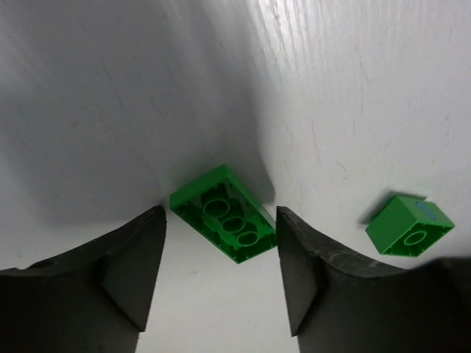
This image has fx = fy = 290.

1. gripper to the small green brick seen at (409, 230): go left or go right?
Right
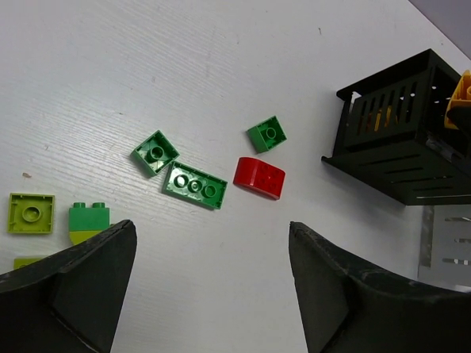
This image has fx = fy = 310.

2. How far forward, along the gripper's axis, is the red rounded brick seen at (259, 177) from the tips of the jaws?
~155 mm
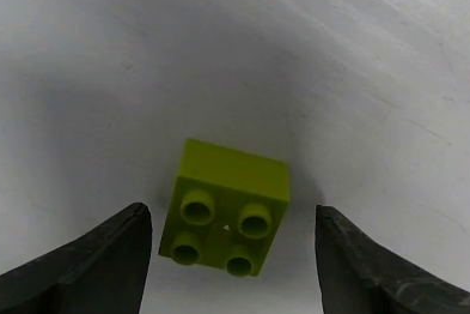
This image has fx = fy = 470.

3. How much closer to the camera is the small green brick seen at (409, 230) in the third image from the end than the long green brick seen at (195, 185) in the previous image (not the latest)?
174 mm
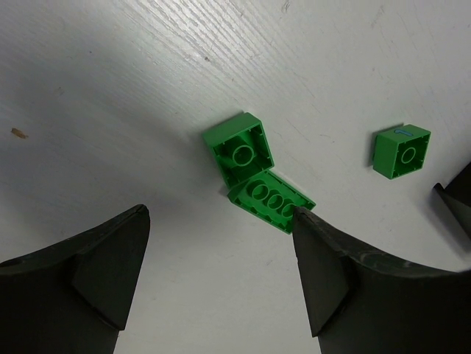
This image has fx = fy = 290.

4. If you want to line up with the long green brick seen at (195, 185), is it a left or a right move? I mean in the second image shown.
Left
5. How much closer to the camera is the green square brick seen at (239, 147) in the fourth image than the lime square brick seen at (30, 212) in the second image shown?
94 mm
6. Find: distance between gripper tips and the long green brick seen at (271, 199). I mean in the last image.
~68 mm
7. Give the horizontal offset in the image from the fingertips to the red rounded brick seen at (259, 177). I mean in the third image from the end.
46 mm to the right
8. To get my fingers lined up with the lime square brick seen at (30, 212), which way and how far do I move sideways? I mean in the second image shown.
154 mm to the left
